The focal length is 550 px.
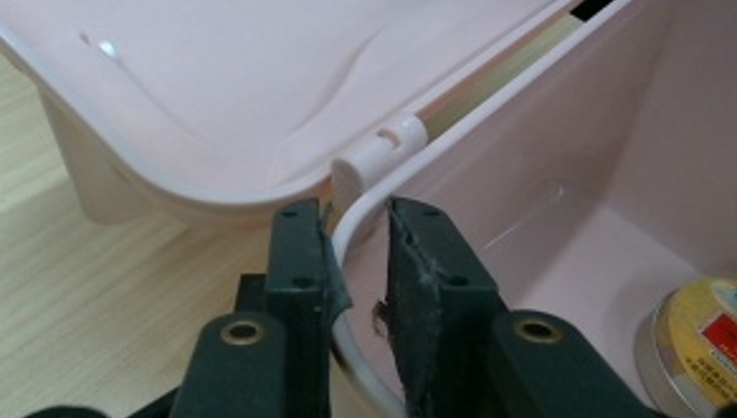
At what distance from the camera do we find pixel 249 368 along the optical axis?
0.062 metres

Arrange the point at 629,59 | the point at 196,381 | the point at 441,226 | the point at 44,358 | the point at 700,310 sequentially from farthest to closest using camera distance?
the point at 700,310 > the point at 629,59 > the point at 44,358 > the point at 441,226 > the point at 196,381

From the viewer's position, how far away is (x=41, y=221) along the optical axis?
222mm

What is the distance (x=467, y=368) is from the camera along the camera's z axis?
7.7 centimetres

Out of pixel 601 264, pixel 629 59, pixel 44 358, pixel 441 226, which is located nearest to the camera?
pixel 441 226

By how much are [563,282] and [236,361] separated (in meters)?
0.224

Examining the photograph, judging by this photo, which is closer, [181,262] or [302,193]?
[302,193]

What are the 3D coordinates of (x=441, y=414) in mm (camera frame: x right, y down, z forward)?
(10, 29, 78)

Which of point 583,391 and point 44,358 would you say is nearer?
point 583,391

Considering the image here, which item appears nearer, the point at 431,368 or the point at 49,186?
the point at 431,368

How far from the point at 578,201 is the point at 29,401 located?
10.15 inches

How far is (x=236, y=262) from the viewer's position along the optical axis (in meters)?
0.231

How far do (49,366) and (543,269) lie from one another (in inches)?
8.29

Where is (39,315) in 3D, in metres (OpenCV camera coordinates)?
(-0.126, 0.041, 0.198)

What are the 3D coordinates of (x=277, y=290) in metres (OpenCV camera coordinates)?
(-0.013, 0.011, 0.074)

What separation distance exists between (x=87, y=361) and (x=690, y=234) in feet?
0.880

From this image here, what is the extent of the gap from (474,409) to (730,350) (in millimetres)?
208

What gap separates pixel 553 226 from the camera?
0.277m

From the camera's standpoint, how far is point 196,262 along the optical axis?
8.93 inches

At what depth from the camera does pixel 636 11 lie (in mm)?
185

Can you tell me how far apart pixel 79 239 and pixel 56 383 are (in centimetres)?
6.2

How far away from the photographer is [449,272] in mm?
78

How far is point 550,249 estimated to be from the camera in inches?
10.61
